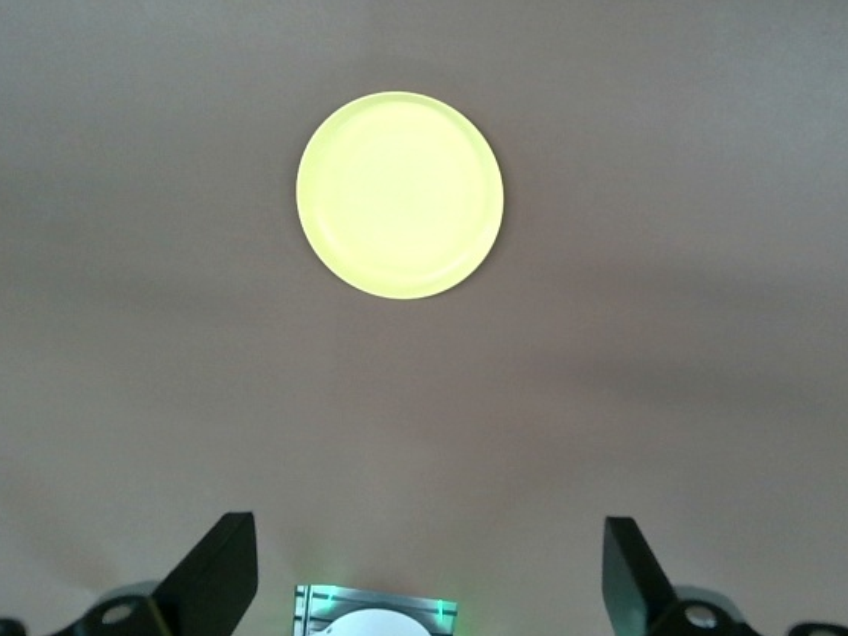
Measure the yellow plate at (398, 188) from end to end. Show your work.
Real size ≈ 18.6 cm
Opposite edges: (399, 92), (399, 298)
Apparent size = 298 − 92 = 206 px
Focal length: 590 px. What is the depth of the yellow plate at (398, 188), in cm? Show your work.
Distance from the camera = focal length × real size ÷ apparent size = 590 × 18.6 ÷ 206 = 53.3 cm
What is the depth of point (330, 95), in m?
0.516
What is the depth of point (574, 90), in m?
0.517
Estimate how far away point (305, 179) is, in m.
0.531
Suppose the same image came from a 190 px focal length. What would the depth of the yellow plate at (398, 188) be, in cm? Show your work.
Distance from the camera = focal length × real size ÷ apparent size = 190 × 18.6 ÷ 206 = 17.2 cm
